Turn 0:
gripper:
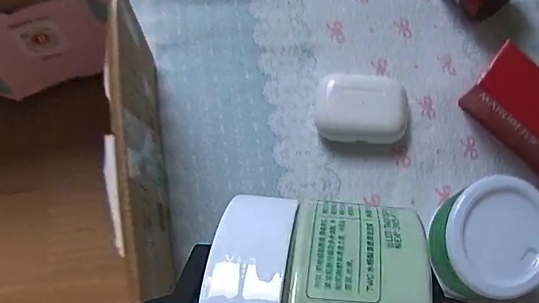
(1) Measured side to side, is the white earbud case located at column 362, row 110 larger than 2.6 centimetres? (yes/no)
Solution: yes
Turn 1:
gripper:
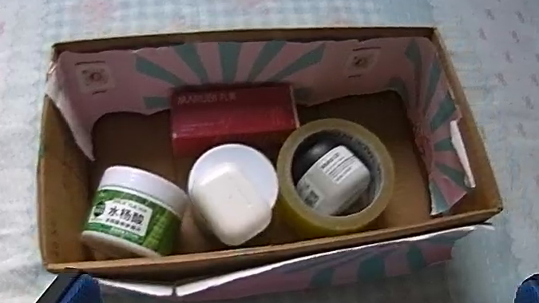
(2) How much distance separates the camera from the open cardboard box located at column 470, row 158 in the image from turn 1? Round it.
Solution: 37 centimetres
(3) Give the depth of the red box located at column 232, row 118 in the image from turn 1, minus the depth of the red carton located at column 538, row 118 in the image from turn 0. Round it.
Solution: 11 centimetres
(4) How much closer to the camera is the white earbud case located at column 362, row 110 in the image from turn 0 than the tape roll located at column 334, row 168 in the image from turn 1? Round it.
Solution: 8 centimetres
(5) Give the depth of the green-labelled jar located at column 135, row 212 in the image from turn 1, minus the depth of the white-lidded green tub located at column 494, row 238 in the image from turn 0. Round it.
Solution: 7 centimetres
